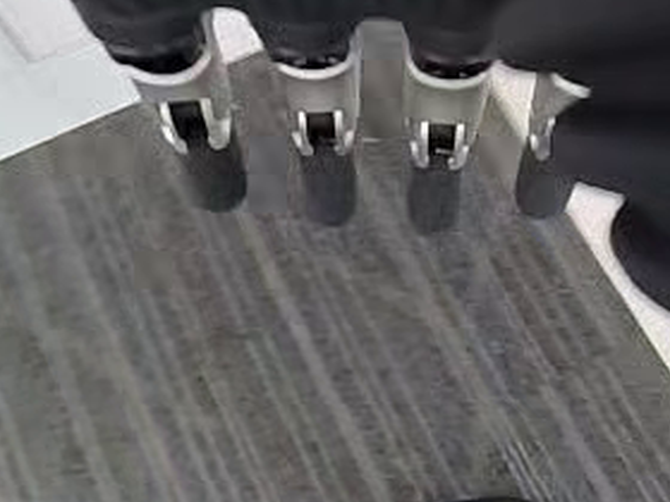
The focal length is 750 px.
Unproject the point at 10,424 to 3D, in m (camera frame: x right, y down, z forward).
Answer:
(-0.270, 0.150, 0.674)

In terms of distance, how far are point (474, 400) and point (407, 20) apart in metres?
0.538

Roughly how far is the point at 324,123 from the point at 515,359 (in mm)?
488

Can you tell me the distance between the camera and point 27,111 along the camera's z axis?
737 millimetres

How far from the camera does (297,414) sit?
24.71 inches

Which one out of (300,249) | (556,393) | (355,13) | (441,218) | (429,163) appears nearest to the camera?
(355,13)

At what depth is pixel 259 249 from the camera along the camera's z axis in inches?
27.11

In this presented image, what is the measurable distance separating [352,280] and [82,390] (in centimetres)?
24.8

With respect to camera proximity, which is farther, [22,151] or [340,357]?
[22,151]

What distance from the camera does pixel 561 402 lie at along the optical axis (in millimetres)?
587

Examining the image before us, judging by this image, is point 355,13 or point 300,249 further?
point 300,249

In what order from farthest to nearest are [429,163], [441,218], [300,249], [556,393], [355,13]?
[300,249] → [556,393] → [441,218] → [429,163] → [355,13]

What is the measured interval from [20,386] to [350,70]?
62.3 centimetres

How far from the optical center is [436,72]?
130 millimetres

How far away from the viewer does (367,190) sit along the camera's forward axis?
0.691m

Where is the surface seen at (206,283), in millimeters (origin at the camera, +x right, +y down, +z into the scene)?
(-110, 31, 686)

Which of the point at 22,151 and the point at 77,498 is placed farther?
the point at 22,151

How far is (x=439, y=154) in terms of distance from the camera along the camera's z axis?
0.516 feet

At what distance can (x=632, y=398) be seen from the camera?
1.893 ft

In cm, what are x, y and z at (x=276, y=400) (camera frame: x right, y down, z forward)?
(-4.9, 12.7, 63.6)

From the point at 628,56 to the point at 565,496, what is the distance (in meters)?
0.564

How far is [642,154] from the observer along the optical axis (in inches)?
2.55

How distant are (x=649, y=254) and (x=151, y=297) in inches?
25.53
